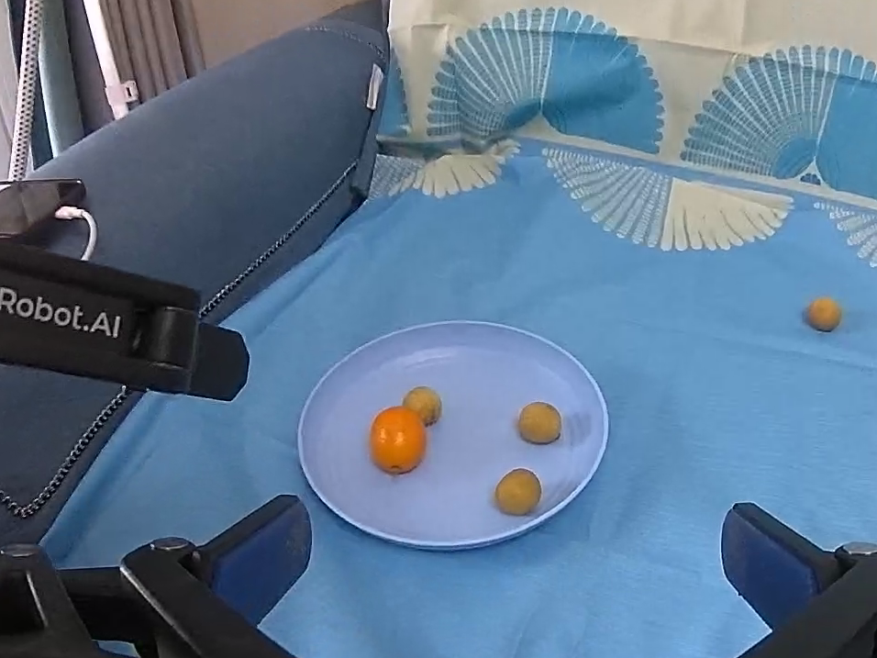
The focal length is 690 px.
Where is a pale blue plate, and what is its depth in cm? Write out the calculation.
Pixel: (571, 392)
Edge pixels: (297, 436), (608, 436)
Apparent size = 608 - 297 = 311 px
Real size ~ 19.4 cm
Depth = focal length * real size / apparent size = 690 * 19.4 / 311 = 43.0 cm
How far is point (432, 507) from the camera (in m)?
0.39
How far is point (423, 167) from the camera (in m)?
0.72
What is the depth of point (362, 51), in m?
0.71
